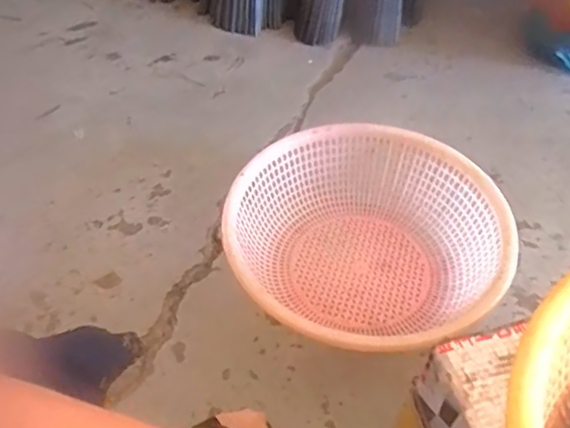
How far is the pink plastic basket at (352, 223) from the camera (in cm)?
87.1
